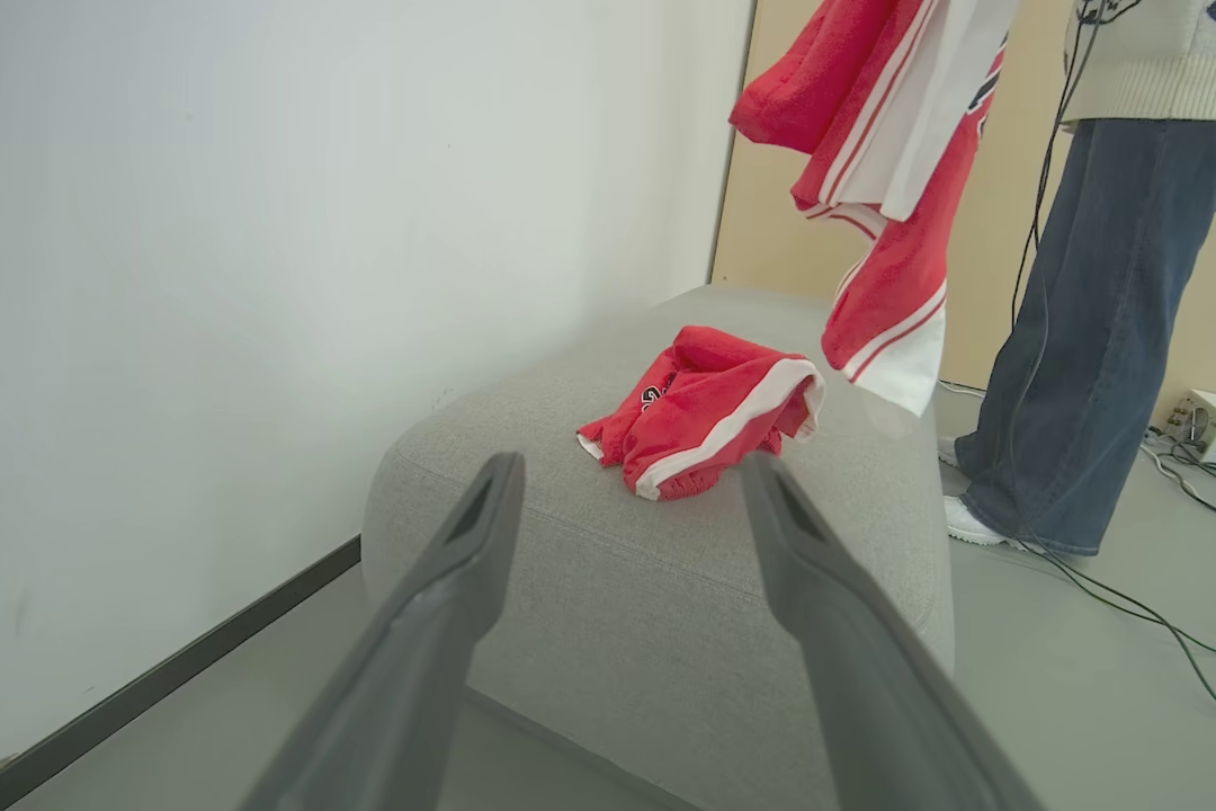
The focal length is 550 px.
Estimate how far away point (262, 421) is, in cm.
64.1
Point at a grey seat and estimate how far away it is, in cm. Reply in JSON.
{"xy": [637, 654], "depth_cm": 42.2}
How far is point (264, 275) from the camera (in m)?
0.60
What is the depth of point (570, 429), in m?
0.54
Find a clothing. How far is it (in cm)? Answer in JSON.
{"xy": [1143, 189], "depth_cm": 68.2}
